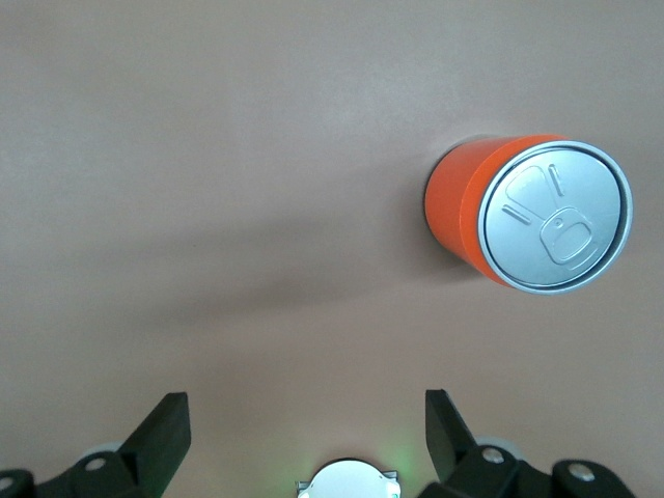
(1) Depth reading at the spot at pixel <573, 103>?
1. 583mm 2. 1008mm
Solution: 1
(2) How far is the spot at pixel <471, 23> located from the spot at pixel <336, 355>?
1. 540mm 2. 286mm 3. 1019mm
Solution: 1
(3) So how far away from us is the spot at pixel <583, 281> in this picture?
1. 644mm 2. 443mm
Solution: 2
